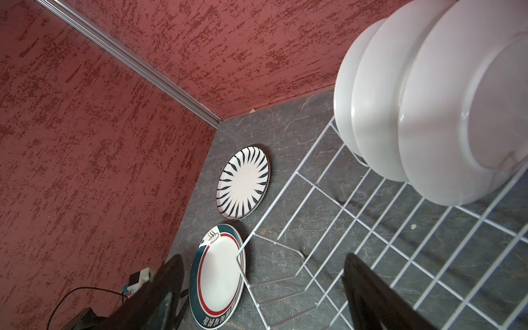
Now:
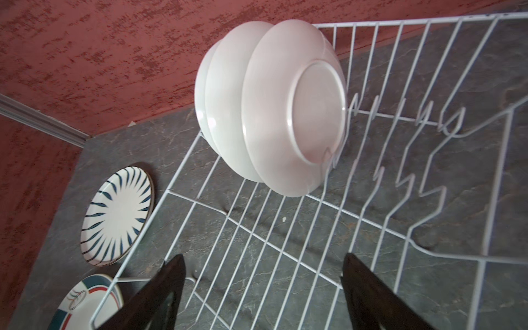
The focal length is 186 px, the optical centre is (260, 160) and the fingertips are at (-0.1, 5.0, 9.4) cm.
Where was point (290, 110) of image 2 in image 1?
[471, 100]
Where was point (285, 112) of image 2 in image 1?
[461, 103]
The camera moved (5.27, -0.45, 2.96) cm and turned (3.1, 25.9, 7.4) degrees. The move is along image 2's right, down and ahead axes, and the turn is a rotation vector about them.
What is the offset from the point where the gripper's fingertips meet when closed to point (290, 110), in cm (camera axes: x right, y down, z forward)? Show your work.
Same point in image 1: (471, 100)
Lens distortion: small
Corrected for the turn = (471, 100) rotated by (-3.1, -25.9, -7.4) degrees = (331, 111)
Shift in x = 331 - 290 = 41 px
Pixels from centre = 331 - 260 = 71 px
Depth = (focal length × move right - pixels from centre × move ahead) / shift = (186 × 5.27 - 71 × 2.96) / 41 = (980.22 - 210.16) / 41 = 770.06 / 41 = 18.8 cm
Right of the camera ≈ 3.0 cm
Down from the camera ≈ -4.7 cm
From the fingertips = (right, down, depth) - fingertips = (3.0, -4.7, 18.8) - (-0.1, 5.0, 9.4) = (3.1, -9.7, 9.4) cm
Between the fingers? no
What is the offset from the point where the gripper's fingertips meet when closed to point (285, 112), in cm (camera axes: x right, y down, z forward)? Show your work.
Same point in image 1: (461, 103)
Lens distortion: small
Corrected for the turn = (461, 103) rotated by (-3.1, -25.9, -7.4) degrees = (326, 114)
Shift in x = 326 - 285 = 41 px
Pixels from centre = 326 - 260 = 66 px
Depth = (focal length × move right - pixels from centre × move ahead) / shift = (186 × 5.27 - 66 × 2.96) / 41 = (980.22 - 195.36) / 41 = 784.86 / 41 = 19.1 cm
Right of the camera ≈ 2.5 cm
Down from the camera ≈ -4.6 cm
From the fingertips = (right, down, depth) - fingertips = (2.5, -4.6, 19.1) - (-0.1, 5.0, 9.4) = (2.6, -9.6, 9.7) cm
Between the fingers? no
